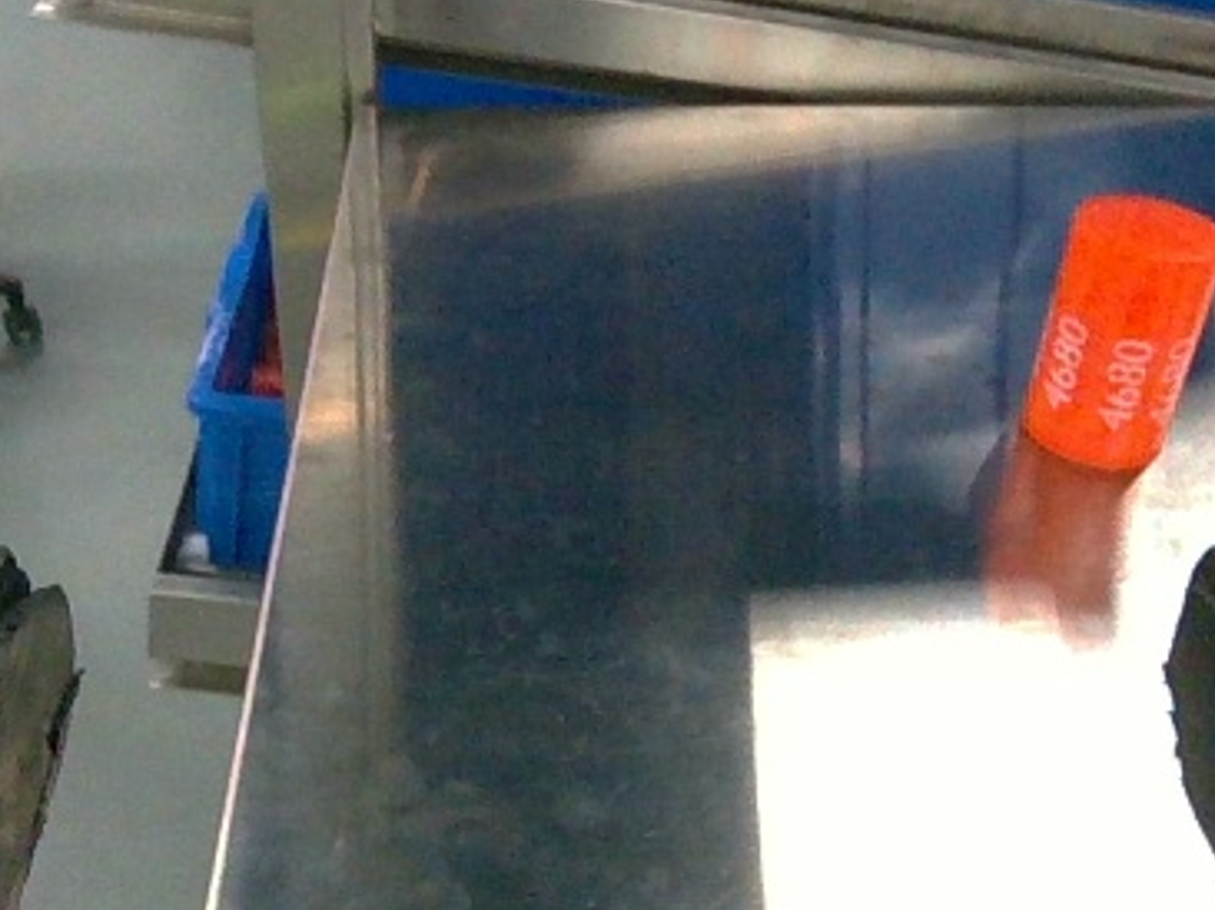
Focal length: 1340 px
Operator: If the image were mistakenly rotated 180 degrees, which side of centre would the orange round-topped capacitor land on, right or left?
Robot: Left.
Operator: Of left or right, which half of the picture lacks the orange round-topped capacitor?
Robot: Left.
